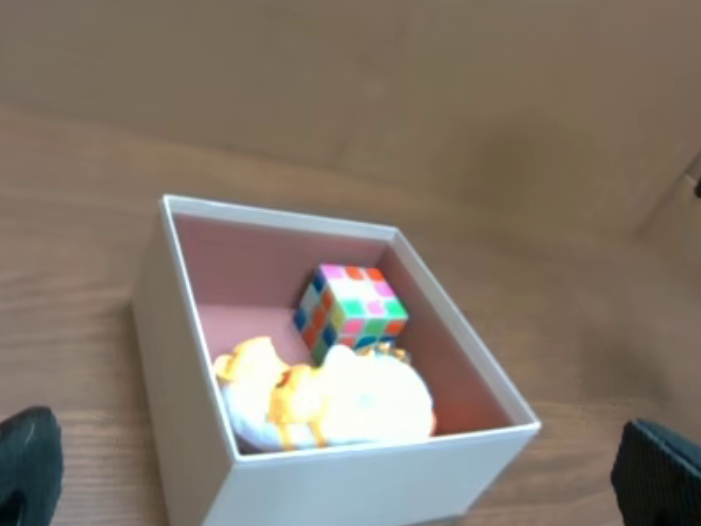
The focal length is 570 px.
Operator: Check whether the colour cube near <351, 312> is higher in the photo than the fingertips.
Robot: yes
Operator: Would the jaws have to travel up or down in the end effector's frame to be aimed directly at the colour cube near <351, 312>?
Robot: down
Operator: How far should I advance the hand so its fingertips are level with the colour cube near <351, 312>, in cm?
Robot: 26
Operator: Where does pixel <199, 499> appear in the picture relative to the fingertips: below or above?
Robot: below
